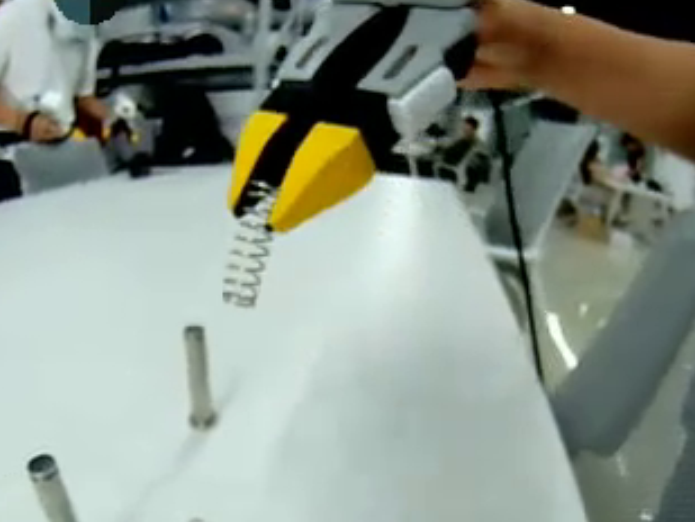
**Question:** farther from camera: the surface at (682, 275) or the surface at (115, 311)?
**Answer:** The surface at (115, 311).

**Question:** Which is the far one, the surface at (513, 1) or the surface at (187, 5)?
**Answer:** The surface at (187, 5).

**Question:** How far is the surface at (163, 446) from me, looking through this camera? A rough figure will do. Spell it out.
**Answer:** Nine inches.

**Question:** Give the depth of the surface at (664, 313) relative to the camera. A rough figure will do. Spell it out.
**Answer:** Ten inches.

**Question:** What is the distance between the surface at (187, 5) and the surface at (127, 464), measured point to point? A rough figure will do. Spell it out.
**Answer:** One hundred twenty-eight inches.

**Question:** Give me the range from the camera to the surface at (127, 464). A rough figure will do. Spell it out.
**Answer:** Eight inches.

